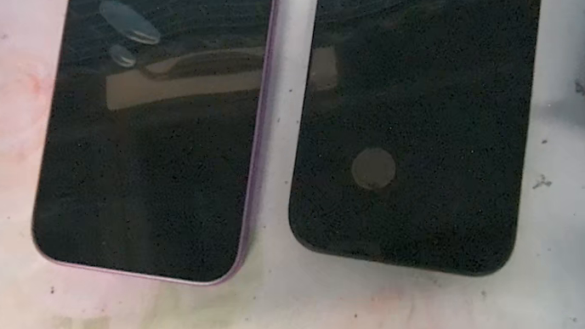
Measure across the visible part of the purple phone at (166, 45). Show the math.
True size ~ 7.0 cm
Endpoints: (62, 33), (265, 58)
Apparent size = sqrt((265 - 62)**2 + (58 - 33)**2) = 205 px
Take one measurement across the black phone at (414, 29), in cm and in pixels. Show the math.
True size ~ 7.1 cm
Endpoints: (315, 17), (535, 44)
Apparent size = sqrt((535 - 315)**2 + (44 - 17)**2) = 222 px
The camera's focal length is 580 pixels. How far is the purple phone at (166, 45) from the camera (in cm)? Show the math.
Depth = focal length * true size / apparent size = 580 * 7.0 / 205 = 19.8 cm
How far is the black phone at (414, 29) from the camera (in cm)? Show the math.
Depth = focal length * true size / apparent size = 580 * 7.1 / 222 = 18.5 cm
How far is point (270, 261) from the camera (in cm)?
18.9
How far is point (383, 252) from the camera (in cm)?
18.1
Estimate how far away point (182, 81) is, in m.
0.190
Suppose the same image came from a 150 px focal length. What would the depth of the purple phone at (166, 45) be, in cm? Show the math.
Depth = focal length * true size / apparent size = 150 * 7.0 / 205 = 5.1 cm
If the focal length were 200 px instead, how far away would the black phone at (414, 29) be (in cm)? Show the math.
Depth = focal length * true size / apparent size = 200 * 7.1 / 222 = 6.4 cm
